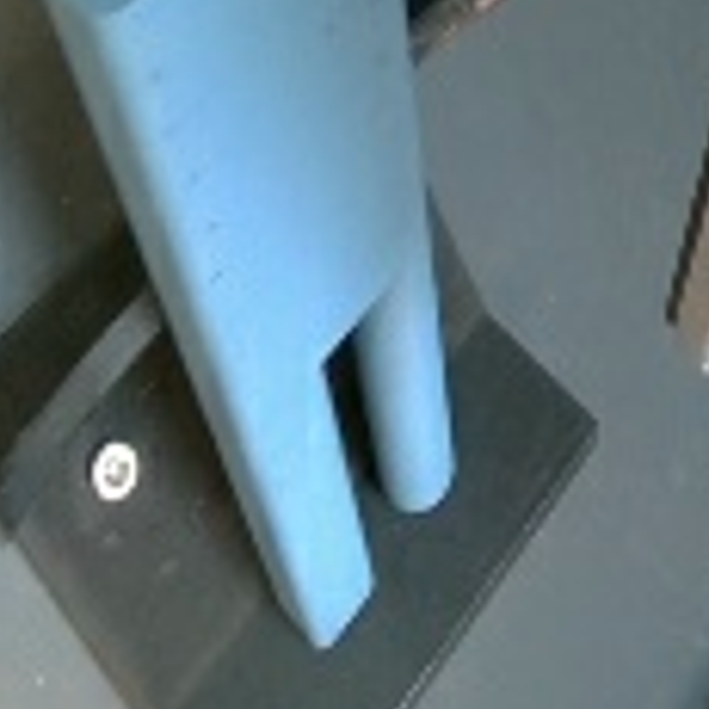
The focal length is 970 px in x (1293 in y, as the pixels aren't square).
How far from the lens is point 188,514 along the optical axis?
23.5 centimetres

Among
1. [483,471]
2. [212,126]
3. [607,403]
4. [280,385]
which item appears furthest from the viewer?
[607,403]

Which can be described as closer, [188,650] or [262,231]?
[262,231]

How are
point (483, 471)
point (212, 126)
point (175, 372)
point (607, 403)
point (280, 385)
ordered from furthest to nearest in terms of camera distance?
point (607, 403) → point (483, 471) → point (175, 372) → point (280, 385) → point (212, 126)

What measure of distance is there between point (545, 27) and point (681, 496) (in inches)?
5.13

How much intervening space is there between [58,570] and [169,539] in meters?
0.025

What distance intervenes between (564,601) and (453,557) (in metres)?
0.074

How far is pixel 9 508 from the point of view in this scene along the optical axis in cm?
15.2

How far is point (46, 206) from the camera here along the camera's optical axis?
221 millimetres

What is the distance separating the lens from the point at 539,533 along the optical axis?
29.6cm

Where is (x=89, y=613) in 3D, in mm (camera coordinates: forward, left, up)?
(226, 59, -43)

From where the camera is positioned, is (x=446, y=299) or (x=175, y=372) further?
(x=446, y=299)

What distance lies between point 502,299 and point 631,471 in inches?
2.73

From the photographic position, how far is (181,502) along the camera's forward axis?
23.4cm

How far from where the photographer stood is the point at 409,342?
205 millimetres

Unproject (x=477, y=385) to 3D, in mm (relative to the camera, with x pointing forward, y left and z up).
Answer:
(263, -34, -6)

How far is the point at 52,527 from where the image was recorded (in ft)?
0.722

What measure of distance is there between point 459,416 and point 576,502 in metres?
0.063

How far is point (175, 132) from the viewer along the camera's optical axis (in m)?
0.131

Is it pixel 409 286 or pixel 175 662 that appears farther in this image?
pixel 175 662

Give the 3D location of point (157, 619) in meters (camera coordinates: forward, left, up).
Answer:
(0.234, 0.045, -0.046)

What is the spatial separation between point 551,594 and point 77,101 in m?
0.178

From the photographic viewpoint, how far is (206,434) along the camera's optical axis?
236mm
